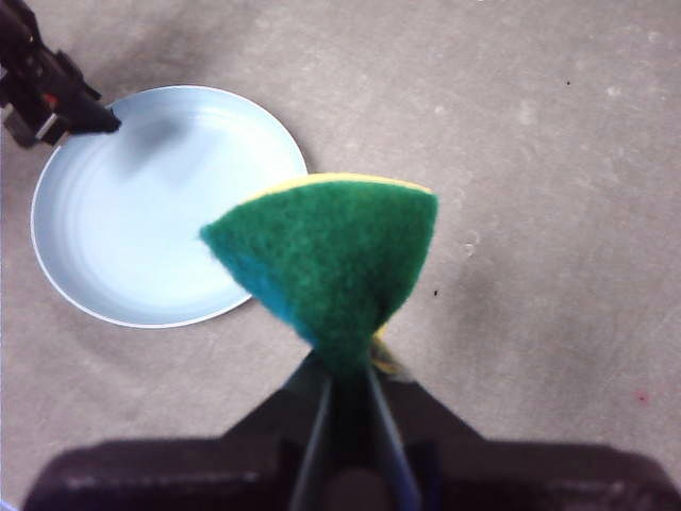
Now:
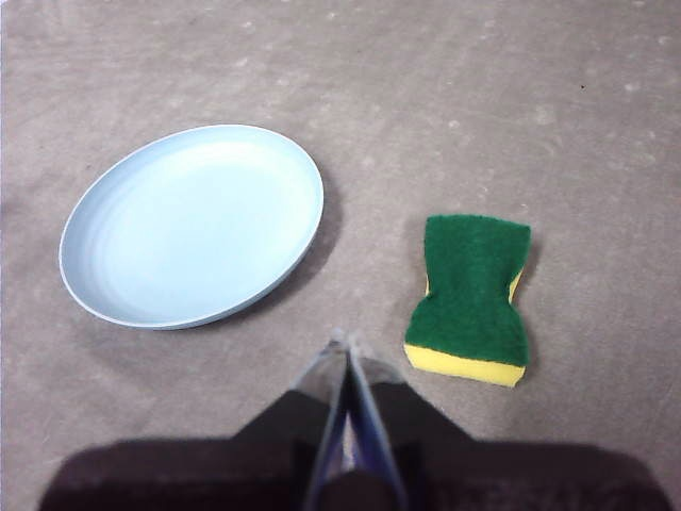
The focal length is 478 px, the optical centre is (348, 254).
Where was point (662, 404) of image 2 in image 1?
[578, 418]
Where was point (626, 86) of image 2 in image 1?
[608, 90]
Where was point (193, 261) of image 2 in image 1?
[173, 246]
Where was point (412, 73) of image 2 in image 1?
[402, 36]
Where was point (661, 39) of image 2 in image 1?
[651, 35]
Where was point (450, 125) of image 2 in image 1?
[436, 111]
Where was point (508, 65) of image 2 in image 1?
[500, 42]
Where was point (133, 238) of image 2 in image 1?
[106, 213]
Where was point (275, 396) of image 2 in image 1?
[259, 392]
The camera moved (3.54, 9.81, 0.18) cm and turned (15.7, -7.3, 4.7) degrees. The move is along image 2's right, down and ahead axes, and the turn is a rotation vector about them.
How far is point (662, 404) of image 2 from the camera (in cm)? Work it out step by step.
Same point in image 1: (578, 418)
Lens distortion: small
With the camera's turn undone = (578, 418) rotated by (-15.7, 7.3, -4.7) degrees = (724, 578)
Shift in y = 578 - 404 = 174 px
Pixels from centre = 578 - 254 = 324 px
Depth = (focal length * move down - pixels from centre * move ahead) / shift = (478 * 9.81 - 324 * 0.18) / 174 = (4689.18 - 58.32) / 174 = 4630.86 / 174 = 26.6 cm
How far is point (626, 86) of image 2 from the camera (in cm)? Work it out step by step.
Same point in image 1: (608, 90)
Lens distortion: small
With the camera's turn undone = (608, 90) rotated by (-15.7, 7.3, -4.7) degrees = (664, 197)
Shift in y = 197 - 86 = 111 px
Pixels from centre = 197 - 254 = -57 px
Depth = (focal length * move down - pixels from centre * move ahead) / shift = (478 * 9.81 - (-57) * 0.18) / 111 = (4689.18 - (-10.26)) / 111 = 4699.44 / 111 = 42.3 cm
